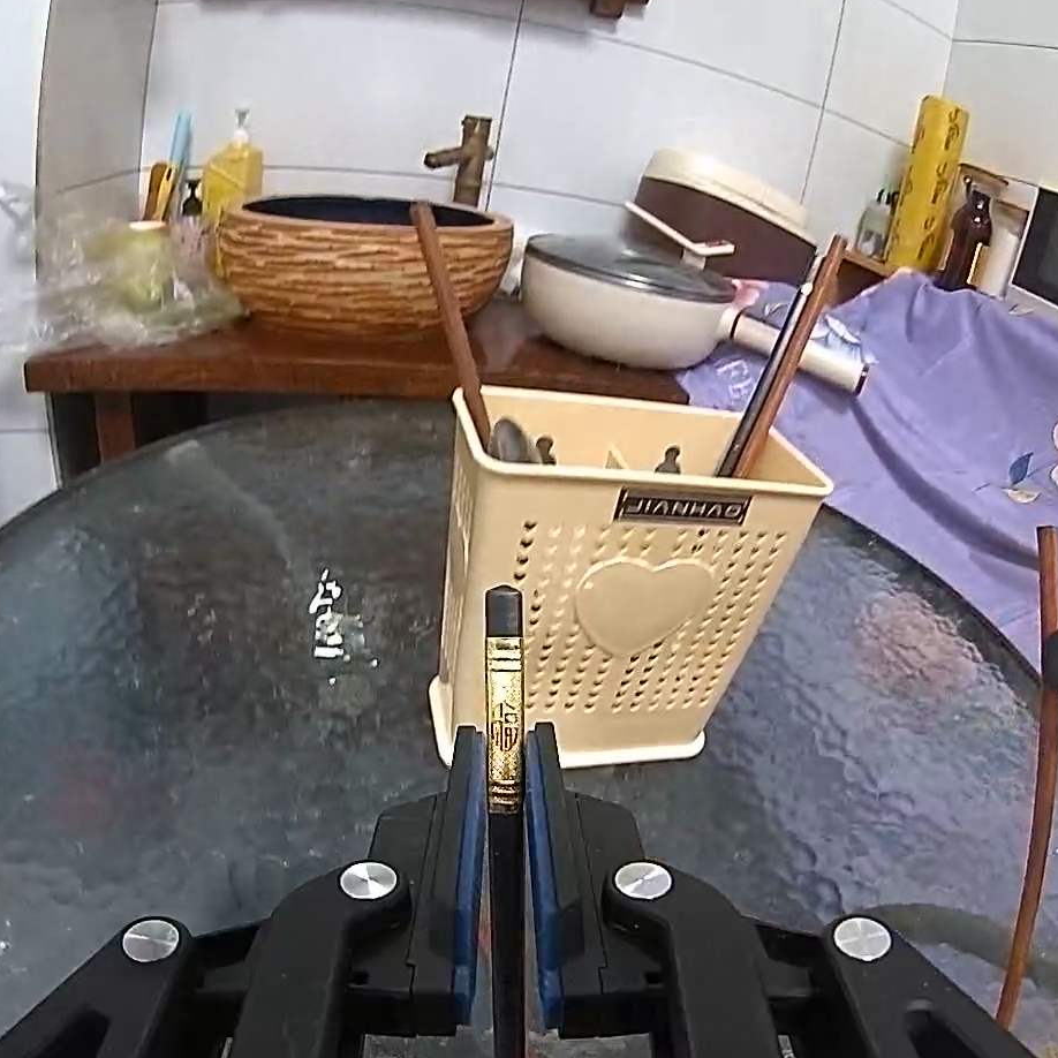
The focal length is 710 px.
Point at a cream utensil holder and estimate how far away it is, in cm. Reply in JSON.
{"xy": [625, 582], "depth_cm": 26.0}
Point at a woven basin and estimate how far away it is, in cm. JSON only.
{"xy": [364, 261], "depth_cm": 70.3}
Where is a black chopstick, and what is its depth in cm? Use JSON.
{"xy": [504, 664], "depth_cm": 12.1}
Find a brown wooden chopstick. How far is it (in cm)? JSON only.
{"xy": [1047, 766], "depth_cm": 14.6}
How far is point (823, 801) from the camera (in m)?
0.324
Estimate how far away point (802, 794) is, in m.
0.327
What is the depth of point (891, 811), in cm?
32.1
